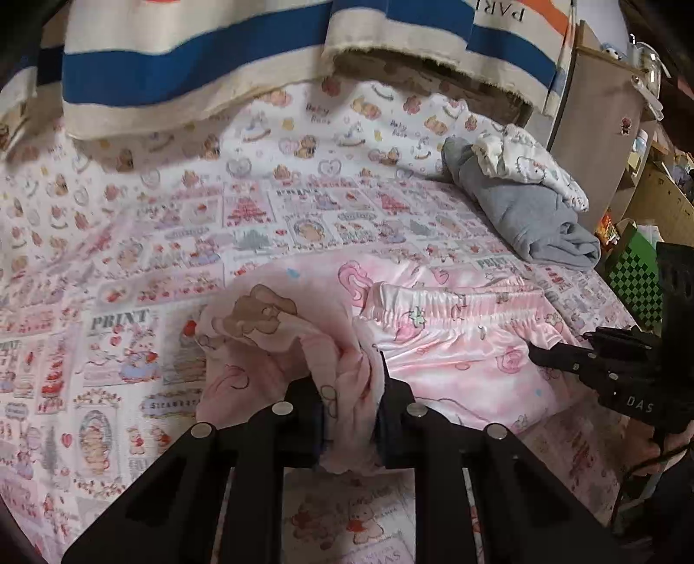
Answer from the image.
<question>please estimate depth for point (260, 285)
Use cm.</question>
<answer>12.4</answer>
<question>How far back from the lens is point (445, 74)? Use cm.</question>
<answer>38.3</answer>
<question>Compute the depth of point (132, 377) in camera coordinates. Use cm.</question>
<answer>11.1</answer>
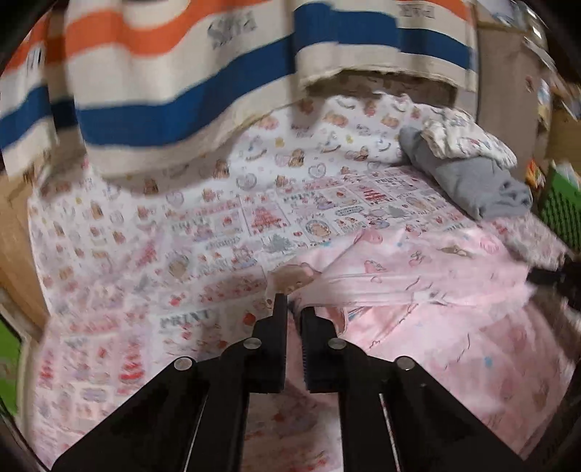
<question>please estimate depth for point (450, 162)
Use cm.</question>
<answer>28.8</answer>
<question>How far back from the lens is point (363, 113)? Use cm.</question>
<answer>34.4</answer>
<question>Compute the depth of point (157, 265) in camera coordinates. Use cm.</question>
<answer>23.9</answer>
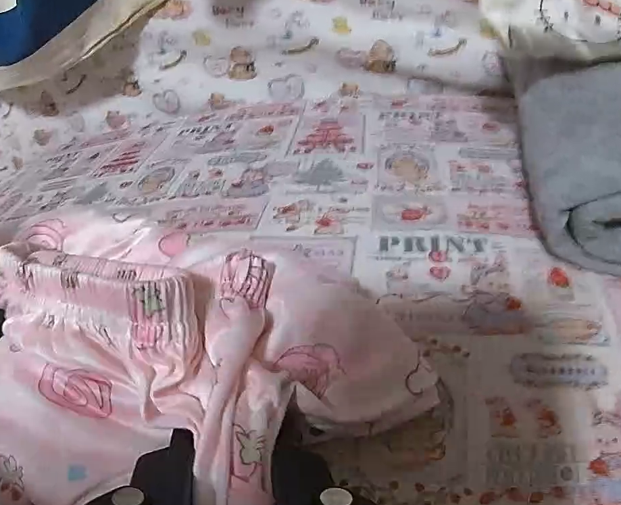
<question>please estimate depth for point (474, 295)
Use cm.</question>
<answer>16.2</answer>
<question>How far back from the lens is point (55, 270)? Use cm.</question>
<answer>12.9</answer>
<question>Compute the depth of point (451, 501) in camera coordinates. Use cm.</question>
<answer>10.1</answer>
